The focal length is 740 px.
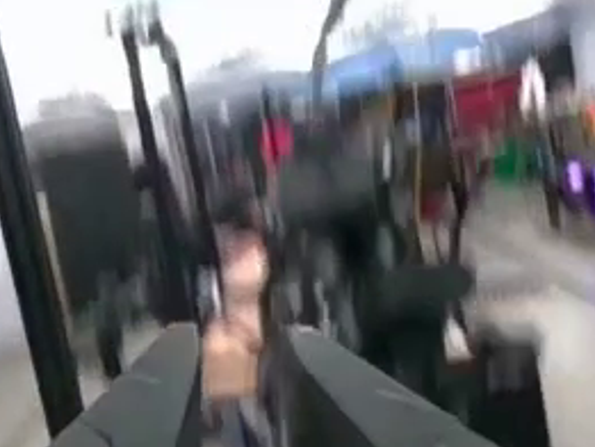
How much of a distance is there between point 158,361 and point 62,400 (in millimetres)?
739

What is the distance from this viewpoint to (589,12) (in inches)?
208.96

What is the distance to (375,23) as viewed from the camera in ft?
16.32

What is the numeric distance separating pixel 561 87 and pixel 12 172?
16.953ft

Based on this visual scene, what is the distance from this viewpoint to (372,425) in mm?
79

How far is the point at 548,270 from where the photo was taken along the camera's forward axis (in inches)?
195.62

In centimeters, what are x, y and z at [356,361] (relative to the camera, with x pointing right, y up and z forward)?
(0.7, -1.8, 9.7)

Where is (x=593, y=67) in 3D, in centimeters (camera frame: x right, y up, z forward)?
(195.5, 104.9, 534.4)

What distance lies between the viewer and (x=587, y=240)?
535.1 centimetres

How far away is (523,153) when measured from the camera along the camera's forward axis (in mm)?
5451

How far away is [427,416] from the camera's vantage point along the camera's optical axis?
8.1 centimetres

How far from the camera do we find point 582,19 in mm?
5317

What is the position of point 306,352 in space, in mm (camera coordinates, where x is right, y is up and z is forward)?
(1, -17, 100)

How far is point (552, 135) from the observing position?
543.4 centimetres
